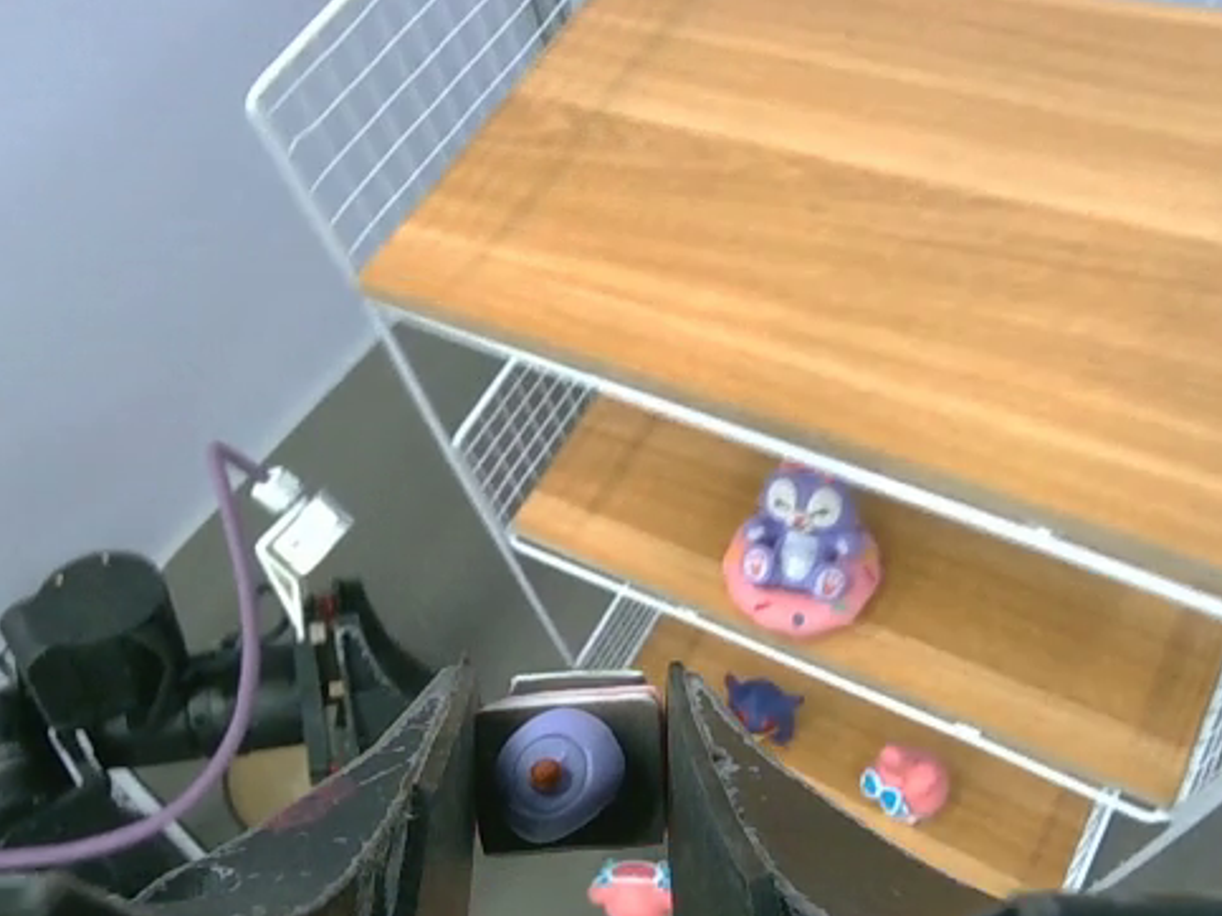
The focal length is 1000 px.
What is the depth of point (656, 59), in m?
0.34
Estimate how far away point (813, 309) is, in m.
0.28
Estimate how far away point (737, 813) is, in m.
0.09
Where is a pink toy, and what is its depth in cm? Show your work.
Location: (909, 783)
Opposite edges: (884, 811), (931, 755)
Span in pixels = sqrt((931 - 884)^2 + (811 - 755)^2) = 73 px
Real span: about 4.1 cm
Depth = focal length * real span / span in pixels = 1000 * 4.1 / 73 = 56.2 cm
